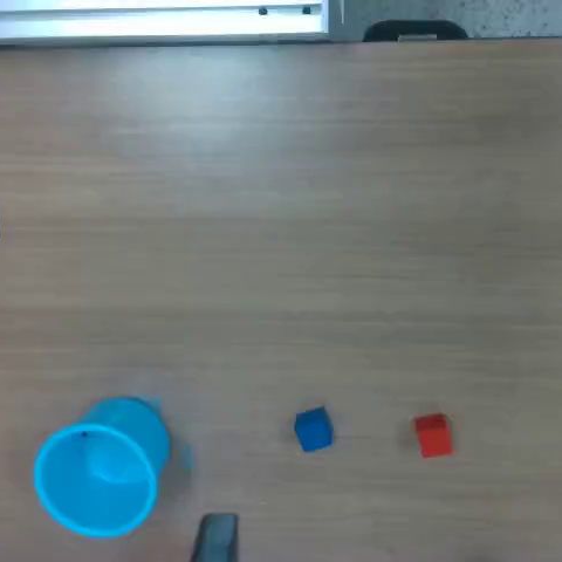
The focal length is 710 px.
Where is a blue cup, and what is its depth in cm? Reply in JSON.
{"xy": [98, 473], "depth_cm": 64.3}
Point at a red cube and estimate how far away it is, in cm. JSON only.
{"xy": [432, 434], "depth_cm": 58.8}
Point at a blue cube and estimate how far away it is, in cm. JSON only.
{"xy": [313, 429], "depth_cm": 59.6}
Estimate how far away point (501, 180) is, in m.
0.557
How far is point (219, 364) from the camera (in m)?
0.616
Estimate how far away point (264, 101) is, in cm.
55.6
